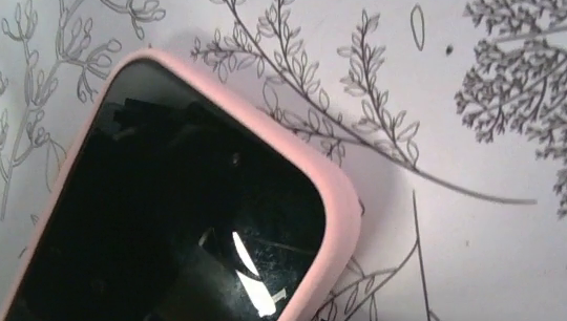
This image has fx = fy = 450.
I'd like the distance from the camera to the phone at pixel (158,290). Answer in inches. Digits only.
3.9
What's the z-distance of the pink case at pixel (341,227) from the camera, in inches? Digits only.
3.3
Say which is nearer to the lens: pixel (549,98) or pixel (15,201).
pixel (549,98)
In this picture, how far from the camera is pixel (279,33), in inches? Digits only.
4.3
